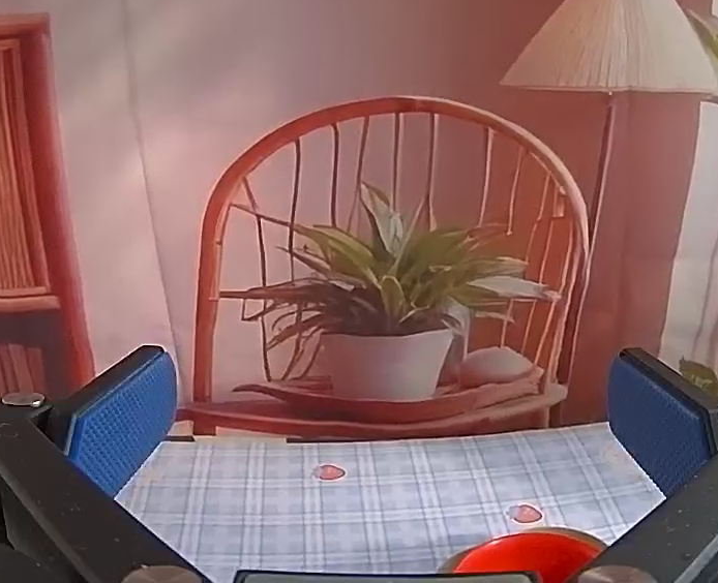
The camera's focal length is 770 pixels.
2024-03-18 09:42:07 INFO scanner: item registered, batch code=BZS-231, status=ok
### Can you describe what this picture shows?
A gripper with two padded jaws is held over a checked cloth with a bowl at its near edge, in front of a backdrop picturing a potted plant on a chair, a lamp and a shelf.

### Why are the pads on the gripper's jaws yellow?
The pads on the jaws are blue, not yellow.

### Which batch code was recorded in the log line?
The batch code recorded was BZS-231.

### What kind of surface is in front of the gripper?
It is a surface covered with a light blue and white checked cloth that has small strawberry-like prints.

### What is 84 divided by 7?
It is 12.

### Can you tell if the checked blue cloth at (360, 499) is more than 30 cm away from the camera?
Yes.

